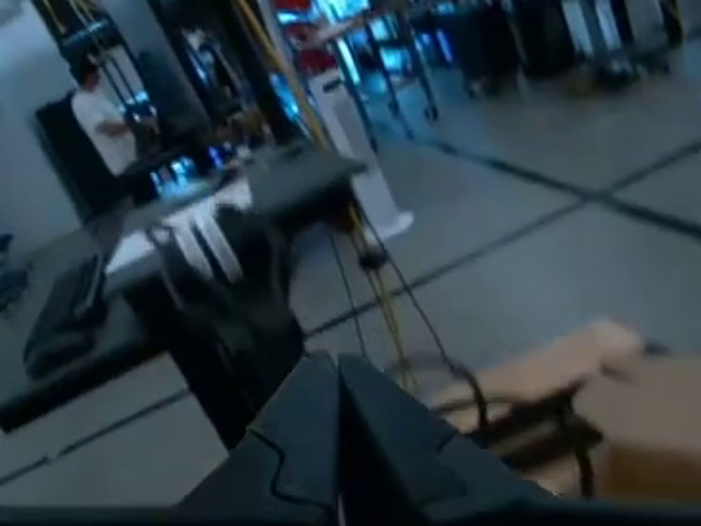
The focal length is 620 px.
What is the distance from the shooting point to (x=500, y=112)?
4.549m

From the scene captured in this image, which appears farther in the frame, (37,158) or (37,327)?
(37,158)

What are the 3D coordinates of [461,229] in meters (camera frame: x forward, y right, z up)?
(3.108, 0.520, 0.160)

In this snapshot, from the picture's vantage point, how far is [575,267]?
242.4cm

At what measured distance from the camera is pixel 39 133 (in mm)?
4779

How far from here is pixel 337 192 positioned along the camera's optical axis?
3.214 ft

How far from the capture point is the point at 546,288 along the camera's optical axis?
2.377m

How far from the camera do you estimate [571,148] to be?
3460 mm

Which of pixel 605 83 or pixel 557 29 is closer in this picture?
pixel 605 83

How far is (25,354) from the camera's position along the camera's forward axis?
0.980 meters

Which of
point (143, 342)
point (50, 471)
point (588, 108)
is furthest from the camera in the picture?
point (588, 108)

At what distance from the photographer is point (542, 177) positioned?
129.20 inches

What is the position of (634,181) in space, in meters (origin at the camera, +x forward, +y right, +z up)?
(2.848, 1.196, 0.346)

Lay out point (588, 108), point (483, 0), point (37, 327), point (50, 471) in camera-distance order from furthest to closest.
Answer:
point (483, 0)
point (588, 108)
point (50, 471)
point (37, 327)

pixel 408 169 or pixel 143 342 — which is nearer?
pixel 143 342

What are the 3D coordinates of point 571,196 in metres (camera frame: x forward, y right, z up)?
(2.956, 0.973, 0.295)

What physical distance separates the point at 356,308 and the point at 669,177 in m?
1.395

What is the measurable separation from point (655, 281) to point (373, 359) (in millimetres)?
984

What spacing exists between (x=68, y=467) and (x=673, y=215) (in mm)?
2578

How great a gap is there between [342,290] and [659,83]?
87.41 inches

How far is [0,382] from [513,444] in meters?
0.797

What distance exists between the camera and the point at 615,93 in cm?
391.3

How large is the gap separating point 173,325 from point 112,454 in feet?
5.806
